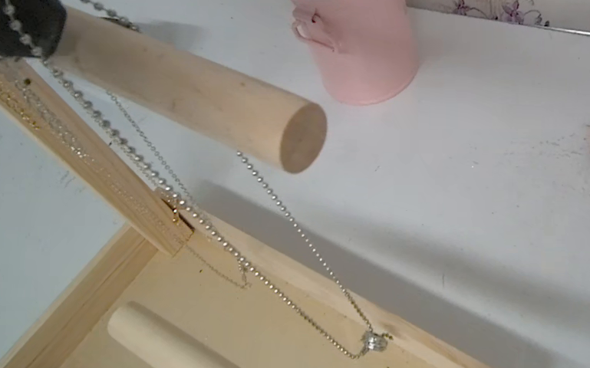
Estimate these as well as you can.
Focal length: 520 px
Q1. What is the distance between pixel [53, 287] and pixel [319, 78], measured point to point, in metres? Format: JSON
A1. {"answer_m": 0.253}

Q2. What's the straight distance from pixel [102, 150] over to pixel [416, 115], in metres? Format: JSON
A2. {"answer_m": 0.227}

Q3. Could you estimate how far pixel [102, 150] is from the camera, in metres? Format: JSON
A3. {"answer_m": 0.362}

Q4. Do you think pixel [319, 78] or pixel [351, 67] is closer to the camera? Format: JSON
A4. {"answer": "pixel [351, 67]"}

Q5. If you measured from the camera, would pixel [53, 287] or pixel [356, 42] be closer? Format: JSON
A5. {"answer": "pixel [356, 42]"}

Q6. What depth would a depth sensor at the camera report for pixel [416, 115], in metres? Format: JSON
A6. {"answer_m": 0.430}

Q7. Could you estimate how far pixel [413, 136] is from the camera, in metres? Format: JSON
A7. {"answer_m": 0.419}

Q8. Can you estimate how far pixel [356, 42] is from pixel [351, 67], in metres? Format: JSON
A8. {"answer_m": 0.027}

